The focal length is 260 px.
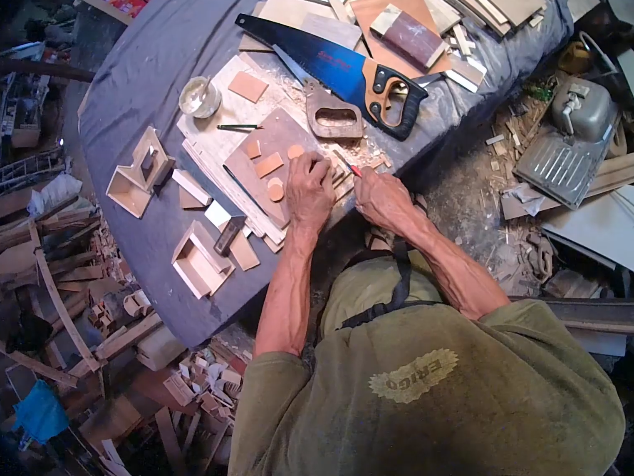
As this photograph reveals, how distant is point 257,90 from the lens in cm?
46.9

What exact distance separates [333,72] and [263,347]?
0.509m

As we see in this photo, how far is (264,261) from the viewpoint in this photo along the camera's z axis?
1.831 ft

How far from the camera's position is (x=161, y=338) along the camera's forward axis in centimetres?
153.1

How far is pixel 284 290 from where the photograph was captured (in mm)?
371

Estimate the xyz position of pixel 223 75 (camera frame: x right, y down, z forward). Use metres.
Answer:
(-0.233, -0.380, 0.489)

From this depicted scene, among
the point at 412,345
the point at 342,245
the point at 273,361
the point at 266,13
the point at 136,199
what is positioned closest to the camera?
the point at 412,345

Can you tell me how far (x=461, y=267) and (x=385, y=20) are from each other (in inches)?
17.95

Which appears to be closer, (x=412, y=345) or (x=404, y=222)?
(x=412, y=345)

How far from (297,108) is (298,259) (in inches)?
12.06

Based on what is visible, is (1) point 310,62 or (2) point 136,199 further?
(2) point 136,199

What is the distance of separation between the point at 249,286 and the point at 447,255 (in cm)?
44.1

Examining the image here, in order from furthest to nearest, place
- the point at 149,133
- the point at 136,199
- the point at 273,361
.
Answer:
the point at 136,199
the point at 149,133
the point at 273,361

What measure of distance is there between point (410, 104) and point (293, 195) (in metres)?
0.270

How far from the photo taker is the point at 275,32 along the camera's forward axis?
431 mm

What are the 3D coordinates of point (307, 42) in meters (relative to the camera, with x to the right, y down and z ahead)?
(-0.031, -0.409, 0.423)

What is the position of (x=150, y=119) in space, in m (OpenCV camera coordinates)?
(-0.507, -0.344, 0.583)

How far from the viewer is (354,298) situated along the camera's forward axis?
16.89 inches

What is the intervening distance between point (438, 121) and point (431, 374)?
0.456 metres

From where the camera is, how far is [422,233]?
32.1cm

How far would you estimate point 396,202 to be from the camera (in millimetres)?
345

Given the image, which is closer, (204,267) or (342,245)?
(204,267)

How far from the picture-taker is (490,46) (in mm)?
365
